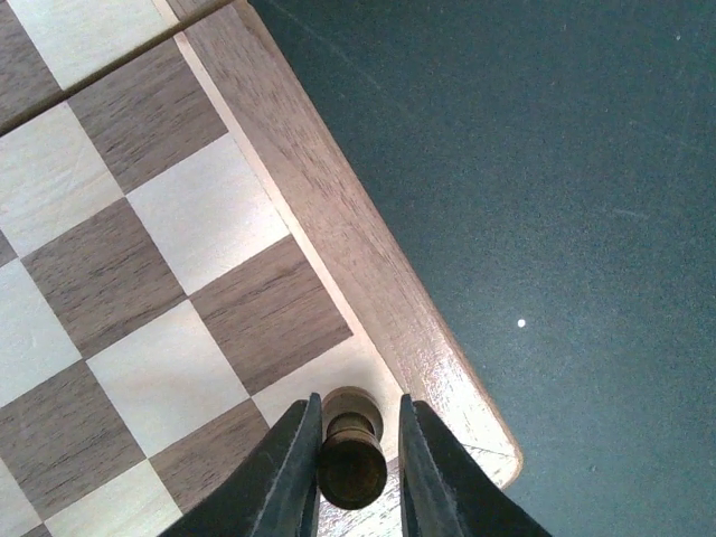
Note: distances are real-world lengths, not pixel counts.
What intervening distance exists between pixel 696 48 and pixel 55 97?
0.616 ft

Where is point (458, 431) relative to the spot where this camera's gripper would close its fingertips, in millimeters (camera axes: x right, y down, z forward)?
(25, 8, 17)

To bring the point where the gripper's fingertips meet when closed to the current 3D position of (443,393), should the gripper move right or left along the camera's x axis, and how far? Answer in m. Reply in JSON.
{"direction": "right", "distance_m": 0.021}

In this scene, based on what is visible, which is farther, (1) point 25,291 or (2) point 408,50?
(2) point 408,50

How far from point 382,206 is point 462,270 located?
0.032 metres

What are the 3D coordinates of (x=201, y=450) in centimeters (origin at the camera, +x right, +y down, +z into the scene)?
(-4.0, 4.5, 11.1)

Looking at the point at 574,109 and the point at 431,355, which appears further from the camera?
the point at 574,109

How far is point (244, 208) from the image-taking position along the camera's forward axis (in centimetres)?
11.0

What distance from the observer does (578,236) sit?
0.451 feet

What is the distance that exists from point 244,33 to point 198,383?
89 millimetres

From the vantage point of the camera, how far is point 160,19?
4.29 inches

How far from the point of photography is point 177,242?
11.0cm

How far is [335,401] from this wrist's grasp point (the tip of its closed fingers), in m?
0.014

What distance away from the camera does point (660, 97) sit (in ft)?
0.453

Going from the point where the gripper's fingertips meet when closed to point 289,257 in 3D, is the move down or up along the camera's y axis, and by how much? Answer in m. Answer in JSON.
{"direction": "up", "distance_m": 0.037}

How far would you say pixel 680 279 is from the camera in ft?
0.454

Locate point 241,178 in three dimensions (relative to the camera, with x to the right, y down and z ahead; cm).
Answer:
(-3.0, -2.3, 11.0)

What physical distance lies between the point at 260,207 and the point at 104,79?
50 mm

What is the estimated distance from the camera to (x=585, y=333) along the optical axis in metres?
0.138

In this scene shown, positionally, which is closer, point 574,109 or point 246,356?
point 246,356

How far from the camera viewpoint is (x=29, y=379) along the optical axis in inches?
4.30

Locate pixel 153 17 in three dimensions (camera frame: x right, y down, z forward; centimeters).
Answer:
(-5.2, -6.4, 10.9)

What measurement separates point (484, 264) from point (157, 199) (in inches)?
3.74

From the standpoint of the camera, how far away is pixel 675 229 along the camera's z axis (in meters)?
0.138

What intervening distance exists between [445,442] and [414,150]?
0.093 m
